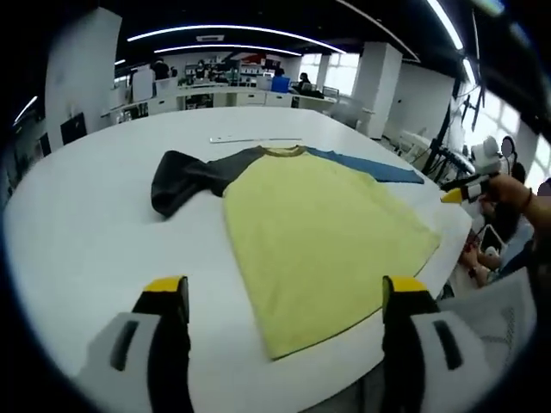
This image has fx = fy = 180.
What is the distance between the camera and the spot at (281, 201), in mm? 299 mm
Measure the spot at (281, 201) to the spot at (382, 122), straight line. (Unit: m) 4.689 m
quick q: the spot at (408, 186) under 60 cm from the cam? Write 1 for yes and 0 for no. 1
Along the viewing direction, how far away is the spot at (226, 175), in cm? 33.4 cm
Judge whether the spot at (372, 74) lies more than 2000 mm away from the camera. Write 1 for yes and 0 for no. 1
